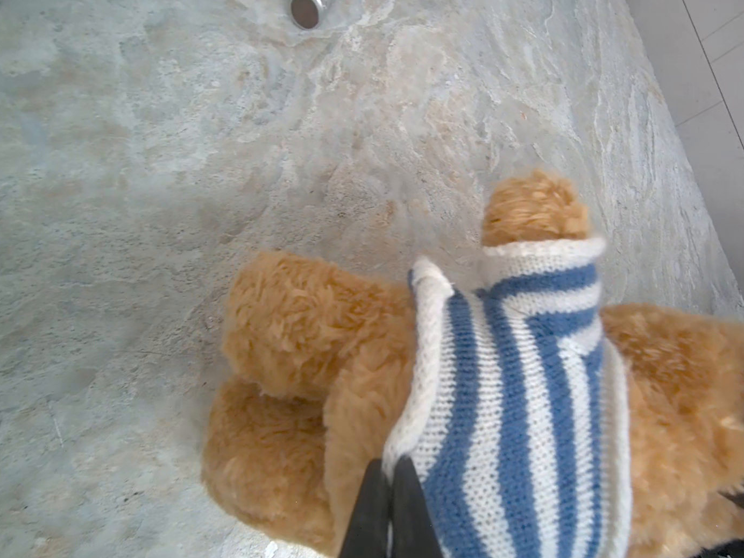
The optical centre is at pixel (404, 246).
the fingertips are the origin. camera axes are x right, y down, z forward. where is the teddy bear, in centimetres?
(-2.4, -2.8, 4.2)
